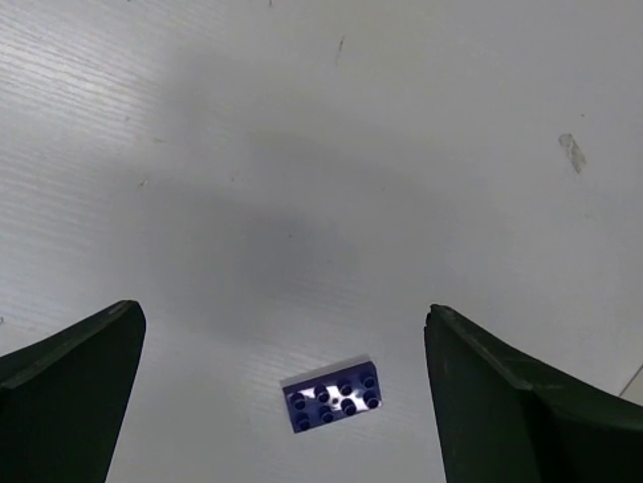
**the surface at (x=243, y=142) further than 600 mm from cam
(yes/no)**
No

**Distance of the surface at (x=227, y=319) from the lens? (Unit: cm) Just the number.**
31.6

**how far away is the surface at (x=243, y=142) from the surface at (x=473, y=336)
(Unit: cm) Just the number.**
20.9

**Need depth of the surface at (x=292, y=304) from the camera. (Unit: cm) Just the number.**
32.5

